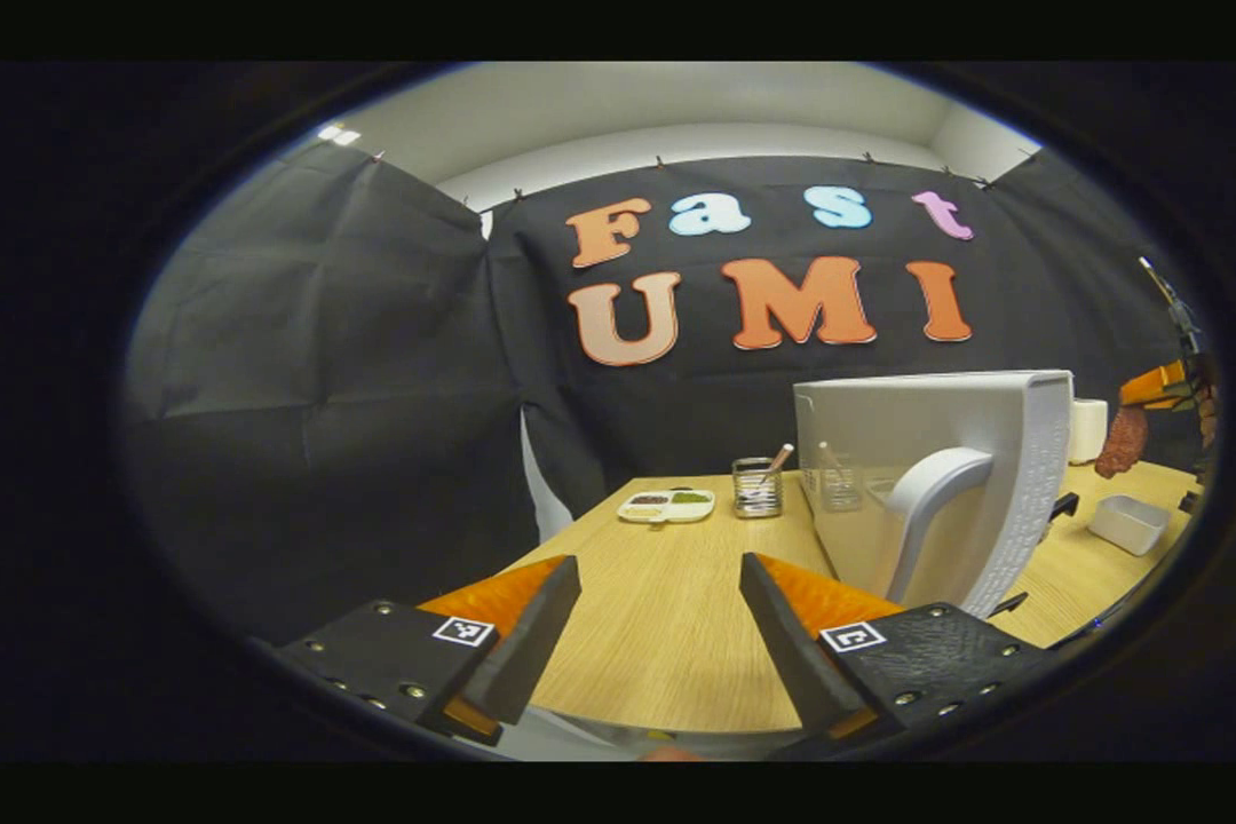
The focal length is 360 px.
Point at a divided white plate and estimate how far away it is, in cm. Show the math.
Position in the image: (667, 505)
Opposite edges: (620, 505), (714, 505)
Size in the image = 714 - 620 = 94 px
Physical size ~ 16.9 cm
Distance from the camera = focal length * physical size / size in the image = 360 * 16.9 / 94 = 64.7 cm
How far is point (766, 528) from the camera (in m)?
0.509
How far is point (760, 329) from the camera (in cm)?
89.8
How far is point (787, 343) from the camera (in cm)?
88.9
